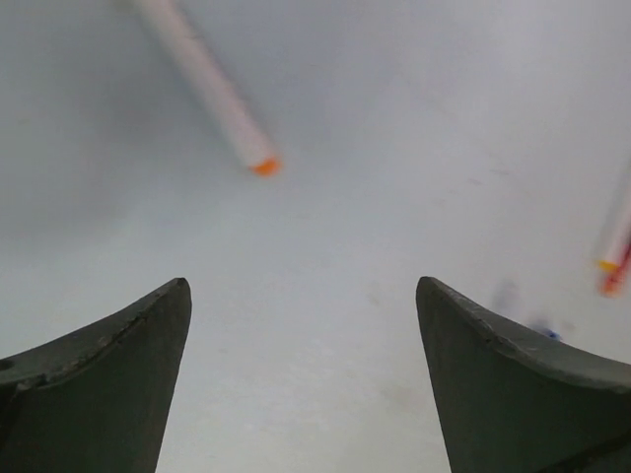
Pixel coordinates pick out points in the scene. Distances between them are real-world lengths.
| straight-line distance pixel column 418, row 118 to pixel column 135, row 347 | 17.3cm |
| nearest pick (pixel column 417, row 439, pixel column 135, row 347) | Pixel column 135, row 347 |
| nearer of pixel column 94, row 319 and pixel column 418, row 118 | Pixel column 94, row 319 |
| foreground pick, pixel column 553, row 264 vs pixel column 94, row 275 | Pixel column 94, row 275 |
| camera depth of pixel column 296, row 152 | 19.2cm |
